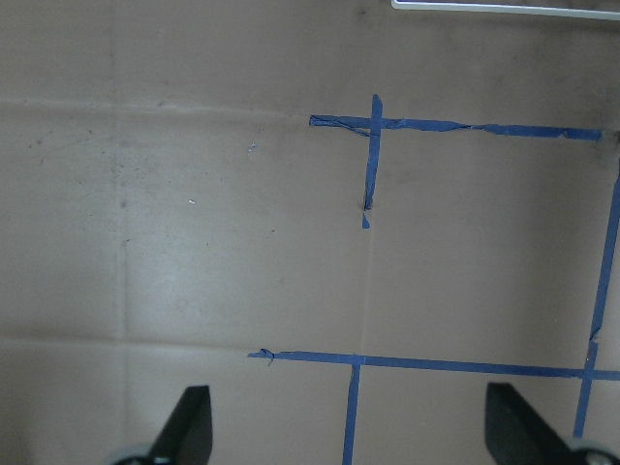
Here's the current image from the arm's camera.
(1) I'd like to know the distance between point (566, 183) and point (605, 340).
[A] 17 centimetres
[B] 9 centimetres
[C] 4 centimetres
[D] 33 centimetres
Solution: [A]
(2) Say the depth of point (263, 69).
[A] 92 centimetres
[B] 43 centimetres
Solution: [B]
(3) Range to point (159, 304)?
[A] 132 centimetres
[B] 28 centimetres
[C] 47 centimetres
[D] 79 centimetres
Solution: [C]
